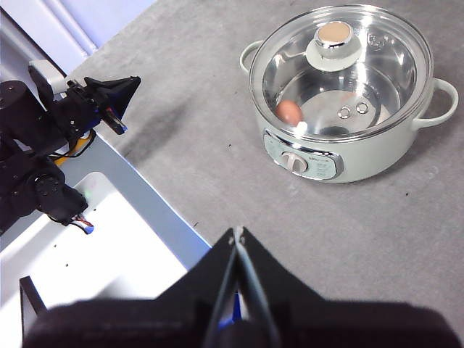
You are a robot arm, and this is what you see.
The pot seen at (377, 163) — how wide is it in reality in millimeters? 248 mm
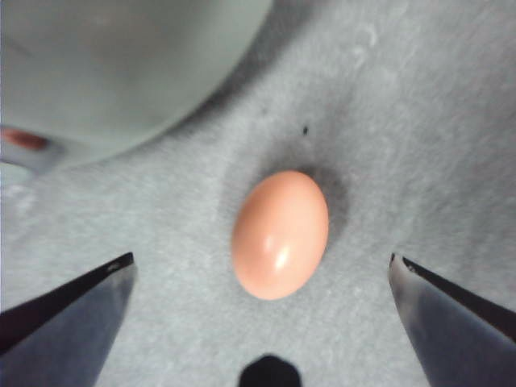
The egg seen at (281, 232) — how wide is it in reality in millimeters? 44 mm
